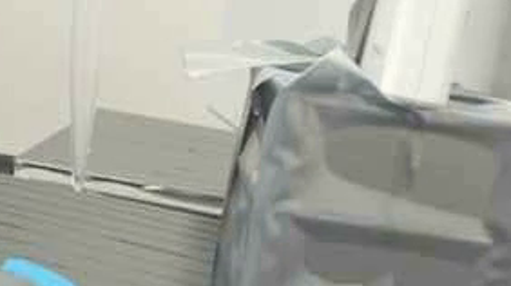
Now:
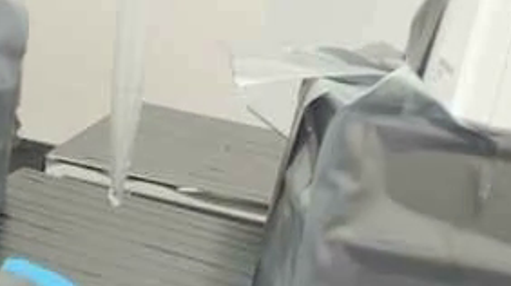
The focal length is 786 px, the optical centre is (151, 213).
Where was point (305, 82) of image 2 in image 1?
[252, 71]
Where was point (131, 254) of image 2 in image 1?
[98, 247]
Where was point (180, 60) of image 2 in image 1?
[143, 69]
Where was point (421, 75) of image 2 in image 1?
[357, 61]
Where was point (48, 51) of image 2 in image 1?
[12, 64]
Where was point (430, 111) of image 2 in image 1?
[361, 89]
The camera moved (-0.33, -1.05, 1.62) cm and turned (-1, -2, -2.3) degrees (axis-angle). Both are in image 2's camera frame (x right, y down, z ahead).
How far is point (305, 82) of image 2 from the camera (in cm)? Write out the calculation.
In image 1: (252, 71)
Lens distortion: small
Corrected for the turn = (252, 71) rotated by (1, 2, 2.3) degrees = (286, 61)
Disparity in y = 61 - 82 = -21 px
Pixels from centre = 61 - 213 = -152 px
Depth = (focal length * move down - pixels from centre * move ahead) / disparity = (786 * (-1.05) - (-152) * 1.62) / (-21) = (-825.3 - (-246.24)) / (-21) = -579.06 / (-21) = 27.6 cm
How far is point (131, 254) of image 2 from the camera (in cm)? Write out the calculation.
In image 1: (98, 247)
Lens distortion: small
Corrected for the turn = (98, 247) rotated by (1, 2, 2.3) degrees = (124, 232)
Disparity in y = 232 - 254 = -22 px
Pixels from centre = 232 - 213 = 19 px
Depth = (focal length * move down - pixels from centre * move ahead) / disparity = (786 * (-1.05) - 19 * 1.62) / (-22) = (-825.3 - 30.78) / (-22) = -856.08 / (-22) = 38.9 cm
